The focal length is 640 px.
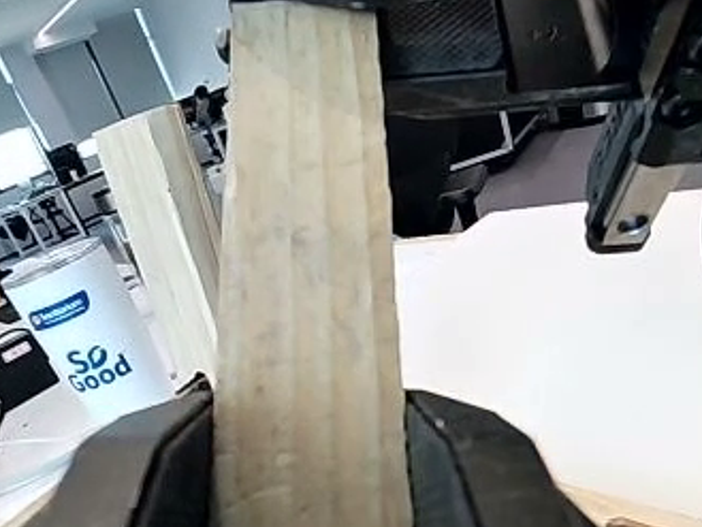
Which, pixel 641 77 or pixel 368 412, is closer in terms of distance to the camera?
pixel 368 412

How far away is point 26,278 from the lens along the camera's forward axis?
1.580 ft

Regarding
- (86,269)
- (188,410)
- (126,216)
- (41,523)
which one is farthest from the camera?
(86,269)

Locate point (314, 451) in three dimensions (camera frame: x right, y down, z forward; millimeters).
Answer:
(-5, 26, 88)

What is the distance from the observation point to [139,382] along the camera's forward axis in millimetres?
518

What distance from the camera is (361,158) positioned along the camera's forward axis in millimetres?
111

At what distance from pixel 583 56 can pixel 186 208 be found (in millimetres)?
129

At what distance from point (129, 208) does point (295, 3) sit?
129 millimetres

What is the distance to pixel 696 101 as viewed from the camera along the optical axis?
0.140 m

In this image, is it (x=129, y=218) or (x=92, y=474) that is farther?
(x=129, y=218)

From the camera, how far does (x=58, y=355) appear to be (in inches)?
19.45

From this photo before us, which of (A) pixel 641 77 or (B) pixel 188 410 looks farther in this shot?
(A) pixel 641 77

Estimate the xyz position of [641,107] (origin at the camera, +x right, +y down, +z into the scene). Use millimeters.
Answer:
(61, -32, 150)

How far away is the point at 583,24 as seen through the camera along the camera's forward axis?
147mm

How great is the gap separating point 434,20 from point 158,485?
0.120m

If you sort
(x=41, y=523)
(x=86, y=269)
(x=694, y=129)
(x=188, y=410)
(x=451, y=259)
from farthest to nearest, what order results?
(x=451, y=259)
(x=86, y=269)
(x=694, y=129)
(x=188, y=410)
(x=41, y=523)

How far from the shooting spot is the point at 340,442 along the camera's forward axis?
0.290ft

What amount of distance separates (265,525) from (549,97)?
111 millimetres

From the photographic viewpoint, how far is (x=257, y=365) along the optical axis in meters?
0.094

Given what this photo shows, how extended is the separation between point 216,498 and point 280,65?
77 millimetres

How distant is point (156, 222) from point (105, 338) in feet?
1.012

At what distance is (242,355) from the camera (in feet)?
0.312

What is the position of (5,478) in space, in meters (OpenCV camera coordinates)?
(-0.322, 0.199, 0.556)
